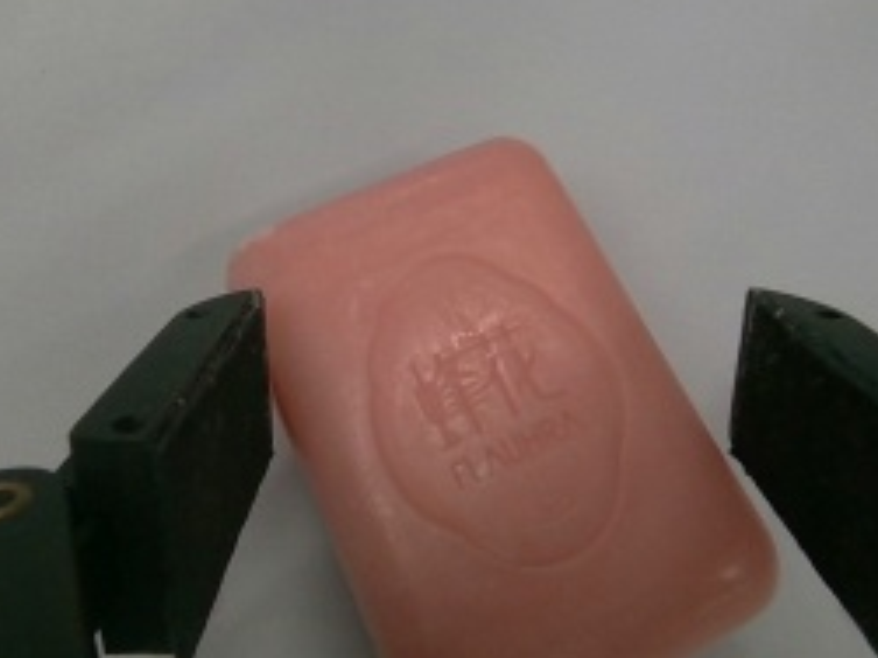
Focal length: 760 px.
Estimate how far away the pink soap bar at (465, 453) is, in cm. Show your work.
True size ≈ 5.1 cm
Edge pixels: (324, 513), (669, 368)
Size in the image = √((669 - 324)² + (513 - 368)²) = 374 px
Depth = focal length · true size / size in the image = 760 · 5.1 / 374 = 10.4 cm
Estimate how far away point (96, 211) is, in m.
0.14
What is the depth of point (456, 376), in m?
0.10
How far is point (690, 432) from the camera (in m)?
0.10
